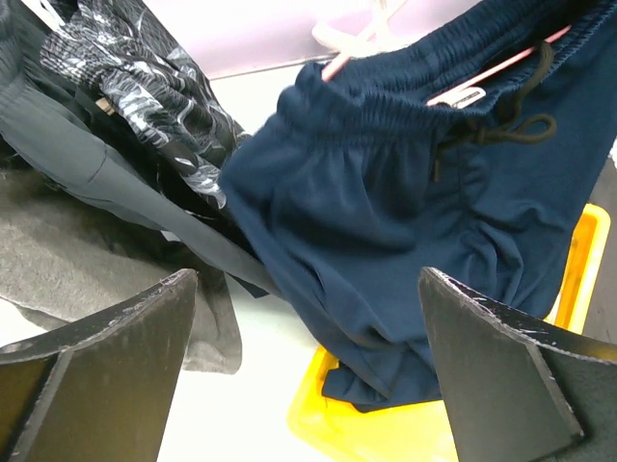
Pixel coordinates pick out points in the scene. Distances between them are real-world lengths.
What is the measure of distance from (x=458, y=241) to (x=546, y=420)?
1.302ft

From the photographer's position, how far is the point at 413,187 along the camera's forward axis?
33.1 cm

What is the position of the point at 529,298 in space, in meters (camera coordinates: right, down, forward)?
(0.253, 0.076, 0.434)

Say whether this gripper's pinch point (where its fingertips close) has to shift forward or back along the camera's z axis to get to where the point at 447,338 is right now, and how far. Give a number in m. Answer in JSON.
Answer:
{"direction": "back", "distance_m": 0.031}

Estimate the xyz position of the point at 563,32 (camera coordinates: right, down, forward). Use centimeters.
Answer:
(19.0, -15.2, 28.2)

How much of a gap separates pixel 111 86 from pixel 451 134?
25.9 cm

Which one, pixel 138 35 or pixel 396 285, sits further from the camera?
pixel 138 35

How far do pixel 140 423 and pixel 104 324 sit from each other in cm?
3.1

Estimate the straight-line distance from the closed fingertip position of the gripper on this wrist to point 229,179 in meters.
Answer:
0.128

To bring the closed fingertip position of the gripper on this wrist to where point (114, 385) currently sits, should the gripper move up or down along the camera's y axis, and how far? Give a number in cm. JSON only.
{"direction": "down", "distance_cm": 1.8}

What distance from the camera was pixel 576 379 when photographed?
0.061 metres

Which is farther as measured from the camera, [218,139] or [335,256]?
[218,139]

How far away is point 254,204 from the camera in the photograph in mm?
269

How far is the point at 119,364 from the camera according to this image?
0.090 m

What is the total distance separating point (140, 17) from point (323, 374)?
19.67 inches

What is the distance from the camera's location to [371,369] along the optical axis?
1.325 ft

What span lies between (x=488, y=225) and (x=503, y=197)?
0.122 ft

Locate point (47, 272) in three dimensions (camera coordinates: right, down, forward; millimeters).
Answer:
(-205, 30, 290)

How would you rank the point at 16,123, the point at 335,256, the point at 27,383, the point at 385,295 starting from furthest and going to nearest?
the point at 385,295
the point at 335,256
the point at 16,123
the point at 27,383

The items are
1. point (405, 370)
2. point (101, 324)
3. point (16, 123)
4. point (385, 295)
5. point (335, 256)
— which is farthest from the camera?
point (405, 370)

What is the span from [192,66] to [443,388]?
49.2cm

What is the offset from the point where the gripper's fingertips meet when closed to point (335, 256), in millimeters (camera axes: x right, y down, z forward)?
(23, 2, 183)

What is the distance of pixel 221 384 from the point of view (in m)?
0.525

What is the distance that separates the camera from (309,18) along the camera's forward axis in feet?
2.475

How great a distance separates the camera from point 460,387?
10.9 centimetres

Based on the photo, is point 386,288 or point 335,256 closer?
point 335,256

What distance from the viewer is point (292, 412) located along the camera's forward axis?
0.426 meters
